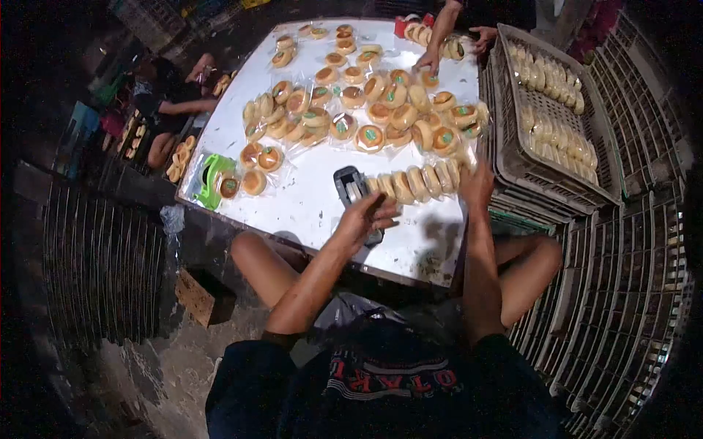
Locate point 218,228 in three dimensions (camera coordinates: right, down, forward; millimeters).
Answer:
(-689, 40, 972)

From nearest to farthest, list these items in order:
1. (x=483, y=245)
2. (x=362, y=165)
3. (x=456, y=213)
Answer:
(x=483, y=245) < (x=456, y=213) < (x=362, y=165)

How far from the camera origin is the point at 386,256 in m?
0.613

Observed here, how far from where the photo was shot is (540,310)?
1.875ft

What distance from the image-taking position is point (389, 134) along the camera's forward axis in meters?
0.646

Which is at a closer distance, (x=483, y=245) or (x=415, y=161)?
(x=483, y=245)

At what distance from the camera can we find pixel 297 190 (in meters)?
0.694

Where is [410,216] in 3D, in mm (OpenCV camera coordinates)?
(152, -11, 621)

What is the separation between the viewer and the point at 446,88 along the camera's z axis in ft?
2.318

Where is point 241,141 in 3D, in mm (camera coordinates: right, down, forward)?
(-458, -315, 775)

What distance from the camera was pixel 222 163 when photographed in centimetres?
65.7

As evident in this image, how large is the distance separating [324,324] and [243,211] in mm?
487

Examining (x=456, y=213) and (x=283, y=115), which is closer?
(x=456, y=213)

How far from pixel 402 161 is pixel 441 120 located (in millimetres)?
193

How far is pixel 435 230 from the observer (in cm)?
59.9

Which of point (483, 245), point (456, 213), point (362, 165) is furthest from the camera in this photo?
point (362, 165)

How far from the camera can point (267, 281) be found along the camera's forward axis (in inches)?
19.94

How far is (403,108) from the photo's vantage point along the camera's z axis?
0.596 m

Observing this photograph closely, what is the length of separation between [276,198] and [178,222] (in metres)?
0.818

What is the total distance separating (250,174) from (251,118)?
0.731 ft

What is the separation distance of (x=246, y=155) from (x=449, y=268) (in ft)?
2.457

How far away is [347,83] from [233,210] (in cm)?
62.4
